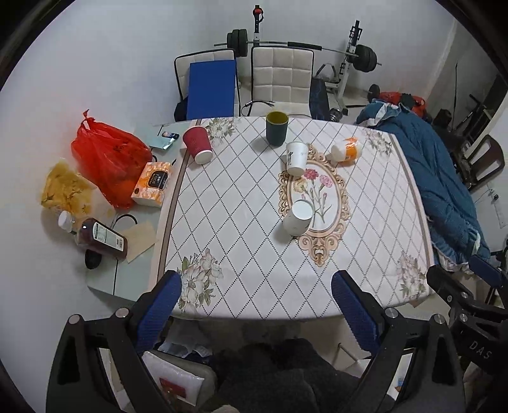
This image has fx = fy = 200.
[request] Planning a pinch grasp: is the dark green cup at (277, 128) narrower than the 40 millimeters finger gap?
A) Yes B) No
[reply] B)
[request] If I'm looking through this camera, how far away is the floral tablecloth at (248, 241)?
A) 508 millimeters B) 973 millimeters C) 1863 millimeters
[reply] A)
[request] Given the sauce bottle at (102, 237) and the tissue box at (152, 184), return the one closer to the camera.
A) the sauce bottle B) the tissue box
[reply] A)
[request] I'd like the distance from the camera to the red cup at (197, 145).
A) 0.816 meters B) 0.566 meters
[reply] B)
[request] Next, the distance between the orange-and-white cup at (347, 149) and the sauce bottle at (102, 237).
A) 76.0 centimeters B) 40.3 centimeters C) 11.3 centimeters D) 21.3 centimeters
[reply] A)
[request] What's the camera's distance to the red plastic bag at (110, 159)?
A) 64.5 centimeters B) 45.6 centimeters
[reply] B)
